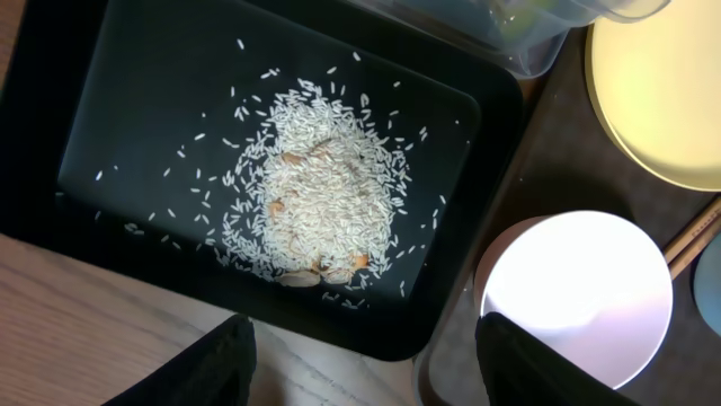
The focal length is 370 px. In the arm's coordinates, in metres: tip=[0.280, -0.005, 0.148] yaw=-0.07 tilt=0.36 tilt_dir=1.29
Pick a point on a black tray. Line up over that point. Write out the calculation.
Black tray: pixel (136, 113)
Going straight down, the gripper lands at: (343, 231)
Gap right in the image ≈ -0.135 m
Gap up in the image ≈ 0.075 m
Image right, in the arm's axes = (cos(yaw), sin(yaw)) = (cos(-0.07), sin(-0.07)) = (0.998, -0.070)
Image up, in the arm's axes = (-sin(yaw), cos(yaw)) = (0.070, 0.998)
Move = gap right × image right + gap up × image up = -0.135 × (0.998, -0.070) + 0.075 × (0.070, 0.998) = (-0.129, 0.084) m
Target = tip + move = (0.280, -0.005) + (-0.129, 0.084) = (0.151, 0.079) m
Length of the move = √((-0.129)² + 0.084²) = 0.154 m
Lined up before moving (within 0.02 m)? 0.154 ≥ 0.02, so no
